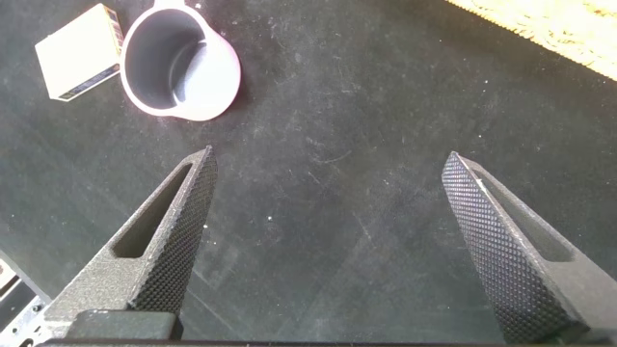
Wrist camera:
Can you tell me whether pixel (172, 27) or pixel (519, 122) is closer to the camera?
pixel (519, 122)

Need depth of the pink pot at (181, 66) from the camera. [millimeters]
303mm

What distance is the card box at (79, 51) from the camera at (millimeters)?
316mm

